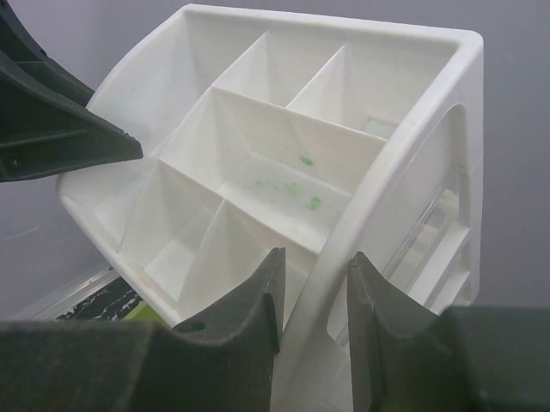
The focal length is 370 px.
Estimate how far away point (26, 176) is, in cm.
23.3
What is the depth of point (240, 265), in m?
0.234
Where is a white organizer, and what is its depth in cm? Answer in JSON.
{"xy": [300, 116], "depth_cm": 21.7}
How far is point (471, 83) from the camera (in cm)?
17.6
